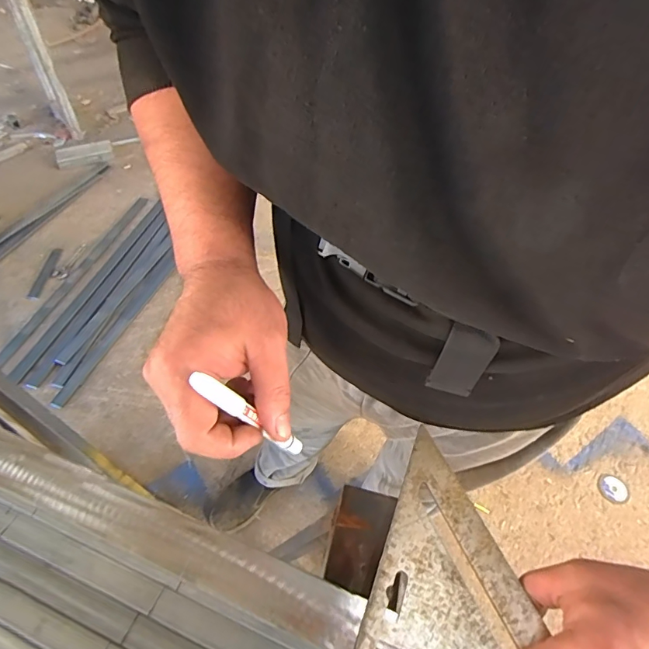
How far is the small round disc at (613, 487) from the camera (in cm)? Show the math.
Edge pixels: (598, 478), (628, 500)
Real span ~ 10.3 cm
Span in pixels = sqrt((628 - 598)**2 + (500 - 478)**2) = 37 px
Focal length ~ 440 px
Depth = focal length * real span / span in pixels = 440 * 10.3 / 37 = 122.5 cm
